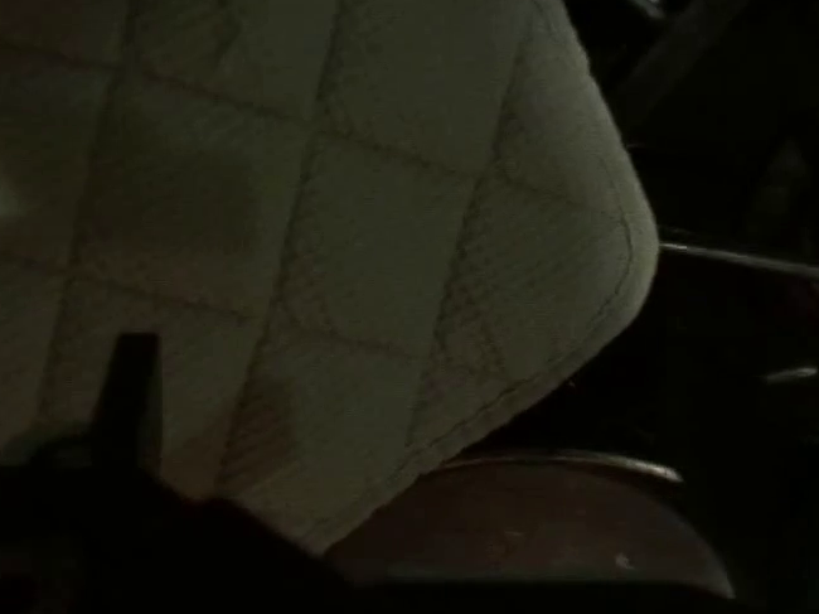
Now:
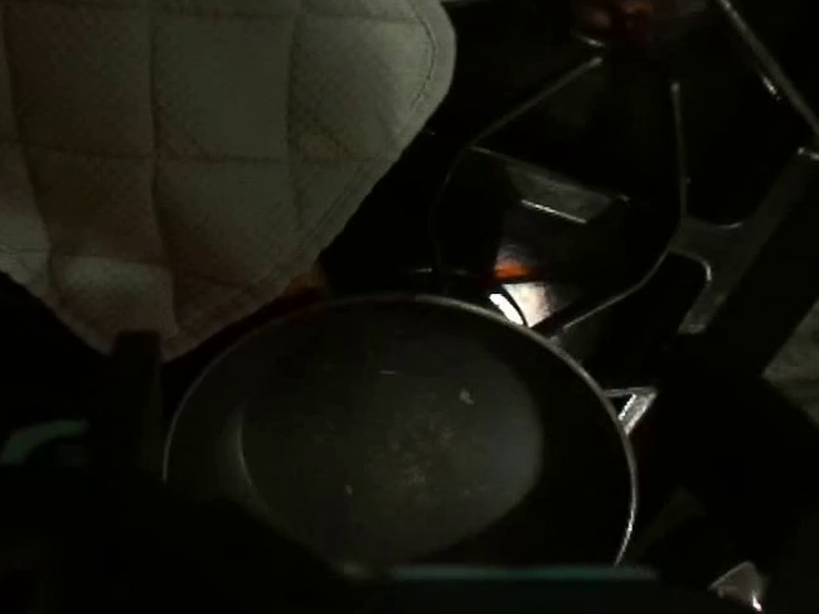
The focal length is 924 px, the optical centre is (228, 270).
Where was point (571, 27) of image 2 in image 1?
[788, 319]
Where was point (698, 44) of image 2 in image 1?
out of view
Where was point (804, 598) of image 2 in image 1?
on the gripper
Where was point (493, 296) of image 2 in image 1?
hidden
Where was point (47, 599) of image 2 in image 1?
on the gripper
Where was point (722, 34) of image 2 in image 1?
out of view
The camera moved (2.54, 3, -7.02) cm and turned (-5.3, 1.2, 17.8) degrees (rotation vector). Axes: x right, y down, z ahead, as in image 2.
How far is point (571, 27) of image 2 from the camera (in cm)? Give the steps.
Match in image 1: (788, 319)
Lens distortion: small
Without the rotation = (788, 319) rotated by (5.3, -1.2, -17.8) degrees = (742, 65)
Disparity in x = 742 - 571 = 171 px
Pixels from centre = 742 - 228 = 514 px
Depth = (focal length · move right - pixels from centre · move ahead) / disparity = (924 · 2.54 - 514 · (-7.02)) / 171 = (2346.96 - (-3608.28)) / 171 = 5955.24 / 171 = 34.8 cm
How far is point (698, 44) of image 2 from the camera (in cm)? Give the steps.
Match in image 1: out of view, so can't triangulate
Estimated depth ≈ 35.8 cm
